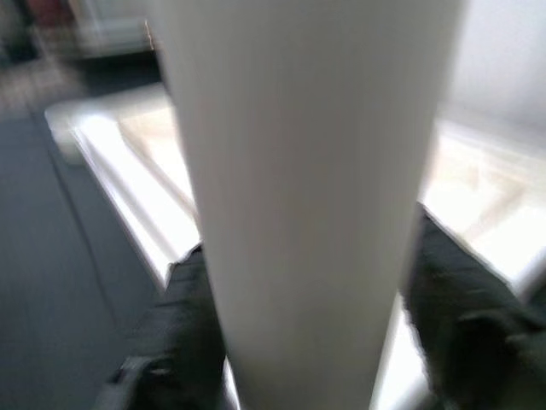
(1) Could you estimate how far the point at (352, 60) is from the camera in cm?
Solution: ~4.5 cm
(2) Which one is farther, camera-wise: the point at (226, 101) or the point at (52, 370)?
Solution: The point at (52, 370)
(3) Pick the nearer of the point at (203, 342) and the point at (103, 305).
Solution: The point at (203, 342)
